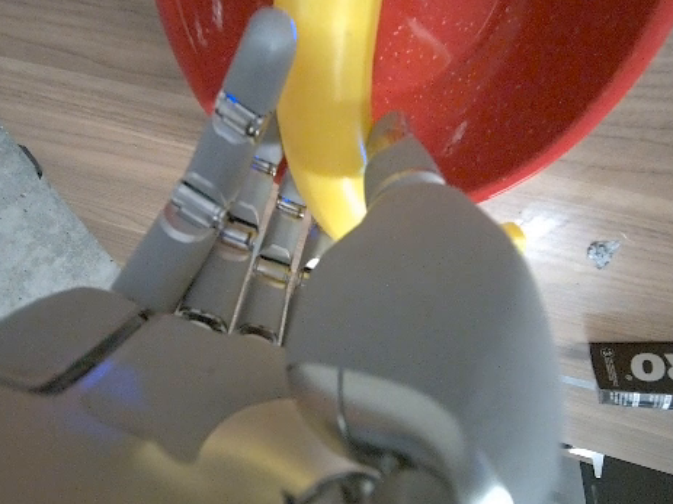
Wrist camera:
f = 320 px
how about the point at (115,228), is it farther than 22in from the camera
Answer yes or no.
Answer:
No.
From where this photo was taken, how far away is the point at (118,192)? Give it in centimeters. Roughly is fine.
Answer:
31cm.
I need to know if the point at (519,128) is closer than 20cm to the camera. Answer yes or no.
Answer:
Yes.
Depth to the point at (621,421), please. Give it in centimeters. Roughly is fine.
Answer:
47cm.
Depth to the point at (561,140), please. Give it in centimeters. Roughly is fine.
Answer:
13cm.
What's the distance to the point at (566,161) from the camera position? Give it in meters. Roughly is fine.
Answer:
0.19m.
